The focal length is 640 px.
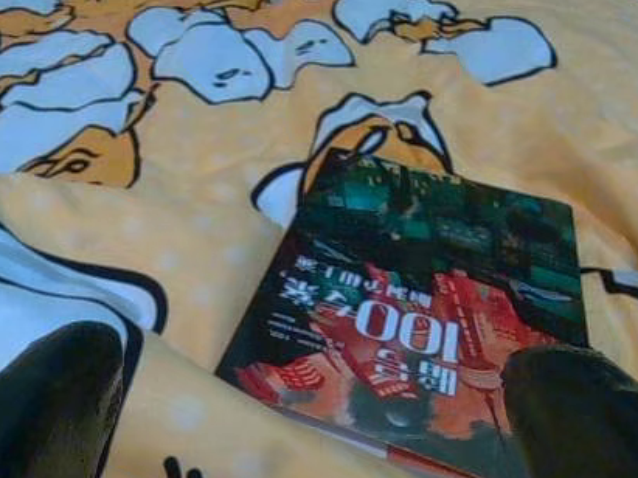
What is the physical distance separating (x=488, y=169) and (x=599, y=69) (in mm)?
175

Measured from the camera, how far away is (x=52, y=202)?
11.30 inches

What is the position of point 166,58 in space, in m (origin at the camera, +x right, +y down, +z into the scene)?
(-0.133, -0.156, 0.547)

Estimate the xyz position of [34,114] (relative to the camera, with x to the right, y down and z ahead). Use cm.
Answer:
(-22.2, -9.8, 48.0)

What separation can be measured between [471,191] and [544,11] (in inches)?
13.07

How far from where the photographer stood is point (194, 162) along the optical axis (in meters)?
0.410

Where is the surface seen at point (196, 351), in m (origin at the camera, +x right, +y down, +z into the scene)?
(-0.049, 0.045, 0.245)

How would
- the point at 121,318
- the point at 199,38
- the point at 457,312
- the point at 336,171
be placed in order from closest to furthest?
the point at 121,318
the point at 457,312
the point at 336,171
the point at 199,38

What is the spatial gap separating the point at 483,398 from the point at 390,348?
3.9 cm

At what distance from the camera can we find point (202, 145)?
1.399 ft

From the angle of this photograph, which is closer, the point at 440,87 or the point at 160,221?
the point at 160,221

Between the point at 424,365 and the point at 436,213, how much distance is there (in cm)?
10.7

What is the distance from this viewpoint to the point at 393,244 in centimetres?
30.5

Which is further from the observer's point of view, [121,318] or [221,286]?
[221,286]

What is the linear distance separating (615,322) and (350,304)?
0.399ft

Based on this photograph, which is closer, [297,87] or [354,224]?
[354,224]

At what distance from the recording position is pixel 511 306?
11.12 inches

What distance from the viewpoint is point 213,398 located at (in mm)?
194

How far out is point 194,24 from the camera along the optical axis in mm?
579

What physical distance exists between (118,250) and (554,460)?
0.228 metres

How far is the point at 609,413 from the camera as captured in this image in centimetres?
7.7

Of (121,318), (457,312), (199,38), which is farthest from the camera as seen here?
(199,38)

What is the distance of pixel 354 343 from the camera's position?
24.8 cm
